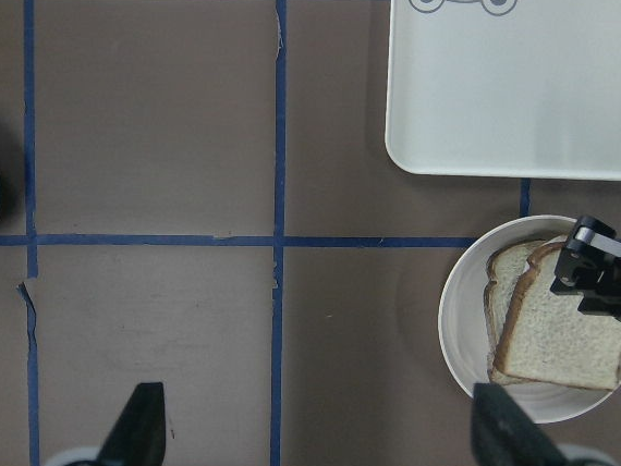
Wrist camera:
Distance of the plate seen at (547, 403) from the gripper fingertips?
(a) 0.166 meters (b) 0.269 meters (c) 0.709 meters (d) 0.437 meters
(d) 0.437 meters
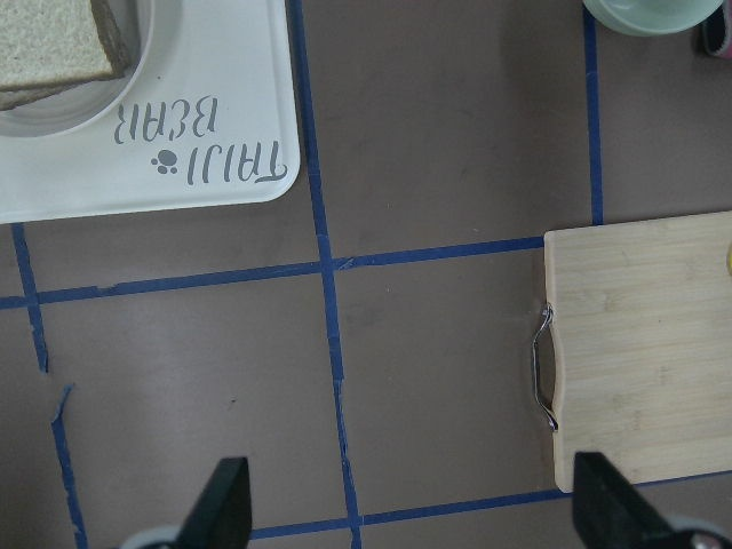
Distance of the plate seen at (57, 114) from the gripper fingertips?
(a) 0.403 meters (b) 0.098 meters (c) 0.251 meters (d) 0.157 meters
(a) 0.403 meters
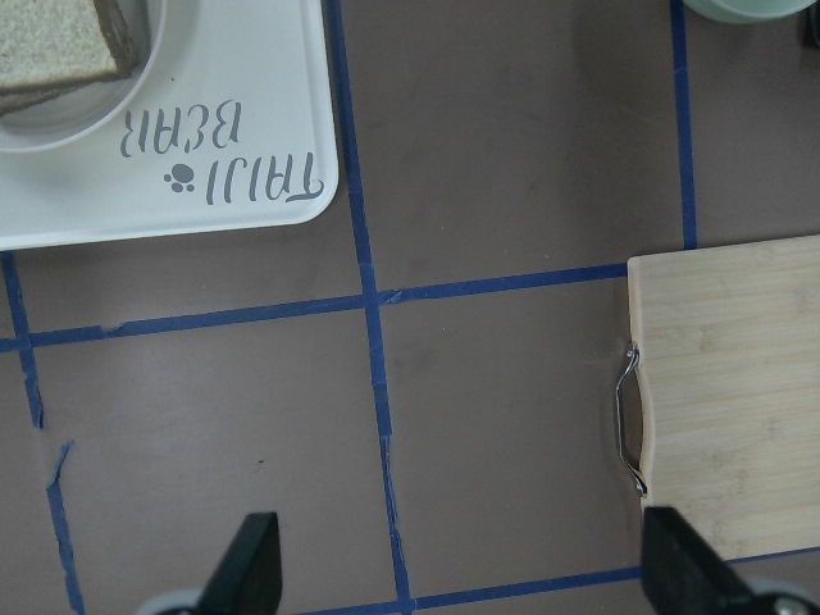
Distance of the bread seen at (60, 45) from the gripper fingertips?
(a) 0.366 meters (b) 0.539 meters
(a) 0.366 meters
